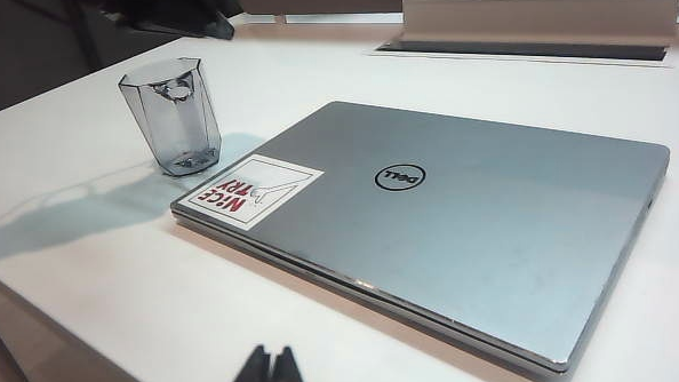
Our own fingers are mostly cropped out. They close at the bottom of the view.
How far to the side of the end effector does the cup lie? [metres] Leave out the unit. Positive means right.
-0.143
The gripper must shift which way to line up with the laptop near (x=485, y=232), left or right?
right
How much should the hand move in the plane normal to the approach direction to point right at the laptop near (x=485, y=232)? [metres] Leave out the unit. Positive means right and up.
0.108, -0.129
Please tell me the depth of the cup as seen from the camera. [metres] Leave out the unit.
0.473
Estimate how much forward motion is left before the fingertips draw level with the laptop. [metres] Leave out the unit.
0.201
